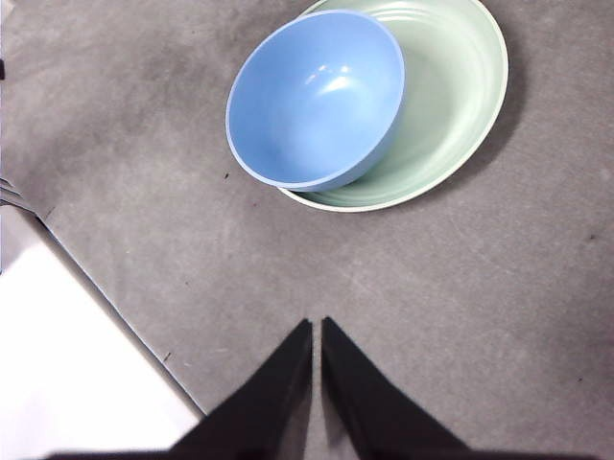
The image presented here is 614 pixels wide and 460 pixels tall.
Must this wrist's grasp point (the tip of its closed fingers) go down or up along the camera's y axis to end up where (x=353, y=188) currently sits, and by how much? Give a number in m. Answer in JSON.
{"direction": "up", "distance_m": 0.061}

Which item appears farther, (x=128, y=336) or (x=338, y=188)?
(x=128, y=336)

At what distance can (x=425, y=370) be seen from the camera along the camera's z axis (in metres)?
0.276

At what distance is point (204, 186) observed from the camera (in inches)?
15.29

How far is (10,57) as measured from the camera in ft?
1.886

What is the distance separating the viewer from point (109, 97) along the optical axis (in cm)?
47.2

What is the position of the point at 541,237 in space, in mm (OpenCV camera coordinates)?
(142, 5, 273)

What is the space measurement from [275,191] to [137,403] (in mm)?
202

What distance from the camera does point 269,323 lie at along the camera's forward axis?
0.326 m

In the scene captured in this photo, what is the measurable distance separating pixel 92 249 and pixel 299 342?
1.226 feet

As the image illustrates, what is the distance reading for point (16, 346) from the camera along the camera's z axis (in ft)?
1.343

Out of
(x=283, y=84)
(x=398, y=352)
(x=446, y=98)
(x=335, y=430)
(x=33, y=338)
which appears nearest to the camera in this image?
(x=335, y=430)

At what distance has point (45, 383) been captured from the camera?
383 millimetres

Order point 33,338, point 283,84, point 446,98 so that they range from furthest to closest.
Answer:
point 33,338 > point 283,84 > point 446,98

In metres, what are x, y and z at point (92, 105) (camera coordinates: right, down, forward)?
(-0.244, -0.135, 0.479)

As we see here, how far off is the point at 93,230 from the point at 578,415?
417 mm

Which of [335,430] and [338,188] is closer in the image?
[335,430]

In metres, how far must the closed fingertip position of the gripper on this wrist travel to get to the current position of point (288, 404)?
0.044

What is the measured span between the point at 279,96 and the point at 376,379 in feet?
1.009

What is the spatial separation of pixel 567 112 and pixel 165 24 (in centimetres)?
40.6

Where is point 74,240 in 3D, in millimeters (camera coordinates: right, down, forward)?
(-236, 11, 427)

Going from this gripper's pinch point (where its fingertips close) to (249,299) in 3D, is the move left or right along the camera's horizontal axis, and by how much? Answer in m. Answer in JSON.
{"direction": "left", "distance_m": 0.052}

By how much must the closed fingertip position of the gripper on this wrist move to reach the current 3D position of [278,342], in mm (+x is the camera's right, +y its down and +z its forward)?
(-27, 54, 195)

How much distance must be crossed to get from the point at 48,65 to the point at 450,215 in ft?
1.702

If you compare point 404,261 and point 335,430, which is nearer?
point 335,430

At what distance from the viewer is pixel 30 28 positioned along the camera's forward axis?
0.577 metres

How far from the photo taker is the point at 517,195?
28.6 centimetres
